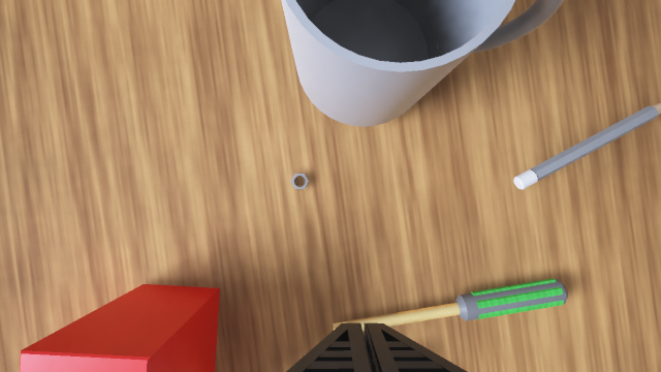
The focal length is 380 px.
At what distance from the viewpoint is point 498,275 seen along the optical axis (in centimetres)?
24.1

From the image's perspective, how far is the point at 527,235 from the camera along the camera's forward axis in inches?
9.50

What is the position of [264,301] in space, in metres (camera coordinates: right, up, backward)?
(-0.041, -0.072, -0.238)

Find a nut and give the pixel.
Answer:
(293,180)

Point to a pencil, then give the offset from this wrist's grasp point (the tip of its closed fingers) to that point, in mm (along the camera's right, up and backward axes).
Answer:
(587, 146), offset (148, 72, -121)

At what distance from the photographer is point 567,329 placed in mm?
242

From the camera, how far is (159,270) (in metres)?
0.237

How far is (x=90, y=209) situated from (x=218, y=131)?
0.093 meters

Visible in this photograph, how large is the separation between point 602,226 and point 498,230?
0.221 ft

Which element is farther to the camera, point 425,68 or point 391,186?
point 391,186

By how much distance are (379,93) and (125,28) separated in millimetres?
179

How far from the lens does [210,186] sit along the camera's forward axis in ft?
0.778

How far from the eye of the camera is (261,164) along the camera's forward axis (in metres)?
0.238

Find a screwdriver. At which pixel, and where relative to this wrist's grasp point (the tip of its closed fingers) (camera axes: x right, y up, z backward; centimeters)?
(482, 304), offset (8.0, -2.2, -11.2)

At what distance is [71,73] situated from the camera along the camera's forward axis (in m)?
0.236

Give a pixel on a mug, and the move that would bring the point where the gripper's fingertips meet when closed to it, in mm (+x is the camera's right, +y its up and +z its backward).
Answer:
(392, 38), offset (29, 139, -123)

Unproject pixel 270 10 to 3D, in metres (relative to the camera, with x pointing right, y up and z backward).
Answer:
(-0.038, 0.110, -0.238)

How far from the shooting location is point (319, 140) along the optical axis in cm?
23.9

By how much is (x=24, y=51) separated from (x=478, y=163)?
292 millimetres

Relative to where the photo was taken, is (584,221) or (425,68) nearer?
(425,68)
